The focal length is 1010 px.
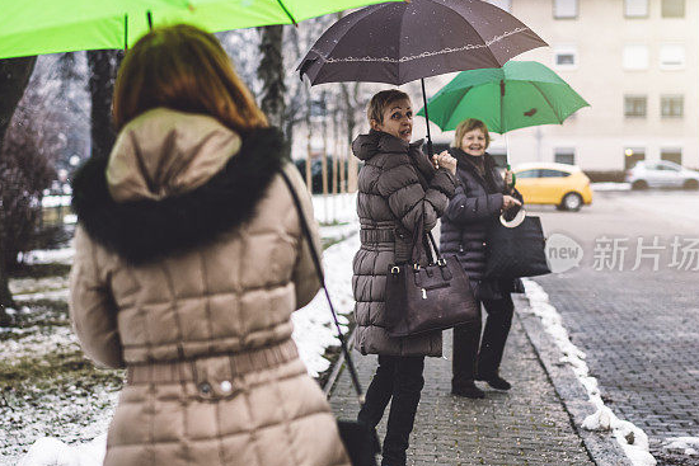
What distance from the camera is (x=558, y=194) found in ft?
113

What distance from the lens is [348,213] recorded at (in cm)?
3120

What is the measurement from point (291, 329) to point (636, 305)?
10.6 m

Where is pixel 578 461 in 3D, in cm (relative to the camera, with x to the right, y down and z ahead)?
(130, 129, 574)

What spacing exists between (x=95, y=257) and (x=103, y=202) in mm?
137

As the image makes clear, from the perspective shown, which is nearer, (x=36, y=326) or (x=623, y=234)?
(x=36, y=326)

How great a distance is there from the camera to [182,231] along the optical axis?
2.27 m

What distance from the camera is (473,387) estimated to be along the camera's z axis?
7.23m

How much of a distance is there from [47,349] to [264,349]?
308 inches

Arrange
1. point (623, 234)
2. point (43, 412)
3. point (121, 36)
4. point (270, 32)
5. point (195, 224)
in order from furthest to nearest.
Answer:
point (623, 234) > point (270, 32) > point (43, 412) > point (121, 36) > point (195, 224)

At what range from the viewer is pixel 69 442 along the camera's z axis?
245 inches

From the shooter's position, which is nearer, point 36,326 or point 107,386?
point 107,386

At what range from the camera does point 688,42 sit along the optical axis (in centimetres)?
5830

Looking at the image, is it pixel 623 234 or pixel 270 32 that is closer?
pixel 270 32

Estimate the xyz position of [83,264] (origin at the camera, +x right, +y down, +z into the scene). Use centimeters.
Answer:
(-64, 8, 243)

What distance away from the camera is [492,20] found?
5368 millimetres

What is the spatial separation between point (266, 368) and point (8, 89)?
9996 mm

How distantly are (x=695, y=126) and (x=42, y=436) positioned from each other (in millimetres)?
55800

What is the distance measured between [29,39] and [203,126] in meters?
1.47

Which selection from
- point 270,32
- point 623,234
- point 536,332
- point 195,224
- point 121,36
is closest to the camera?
point 195,224

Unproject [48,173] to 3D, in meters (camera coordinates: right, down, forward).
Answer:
(-4.97, -0.99, 16.61)

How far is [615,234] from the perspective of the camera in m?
23.3

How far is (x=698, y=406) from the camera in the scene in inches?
285
